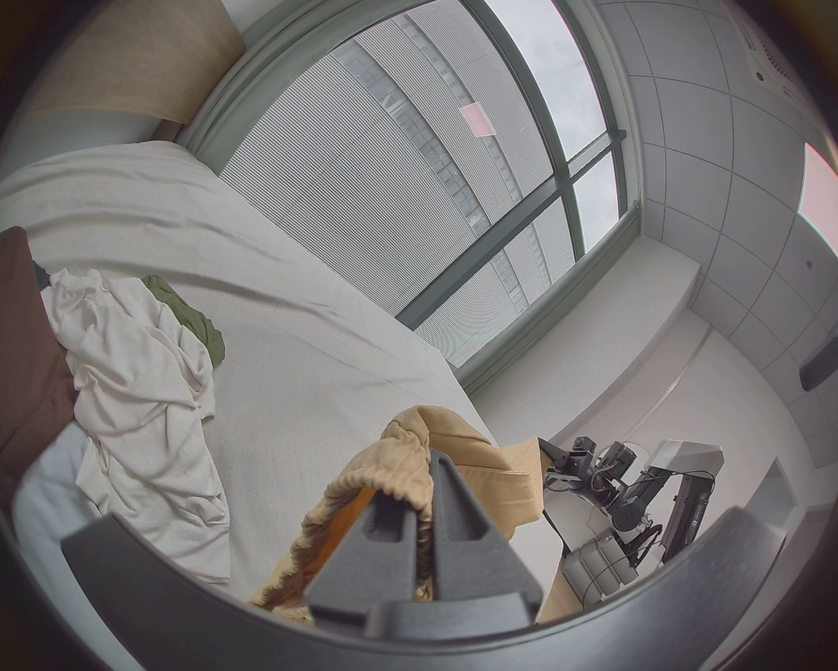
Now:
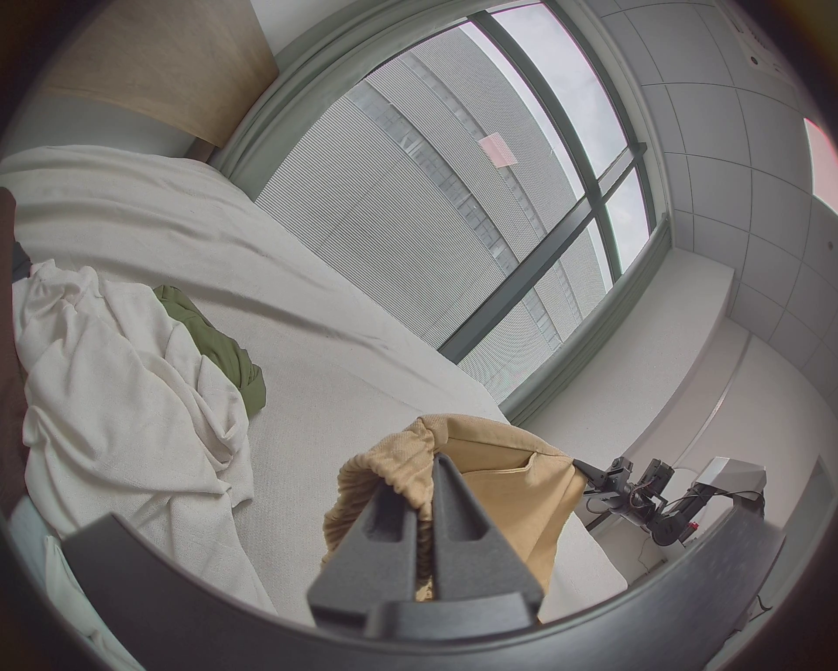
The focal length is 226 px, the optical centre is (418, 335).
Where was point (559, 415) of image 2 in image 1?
[512, 382]
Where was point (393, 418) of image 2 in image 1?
[328, 372]
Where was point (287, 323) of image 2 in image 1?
[244, 296]
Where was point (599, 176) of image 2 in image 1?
[570, 157]
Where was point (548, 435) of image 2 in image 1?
[500, 403]
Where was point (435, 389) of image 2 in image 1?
[379, 351]
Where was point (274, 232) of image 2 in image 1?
[236, 208]
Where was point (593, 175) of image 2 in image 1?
[563, 156]
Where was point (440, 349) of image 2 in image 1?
[399, 315]
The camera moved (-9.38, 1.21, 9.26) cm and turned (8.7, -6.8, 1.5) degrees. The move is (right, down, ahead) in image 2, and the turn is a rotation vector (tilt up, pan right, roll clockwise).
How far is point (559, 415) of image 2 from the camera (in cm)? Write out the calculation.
Match in image 1: (512, 382)
Lens distortion: too large to triangulate
Depth ≈ 168.6 cm
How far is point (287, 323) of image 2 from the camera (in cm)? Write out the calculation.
Match in image 1: (244, 296)
Lens distortion: too large to triangulate
Depth ≈ 34.6 cm
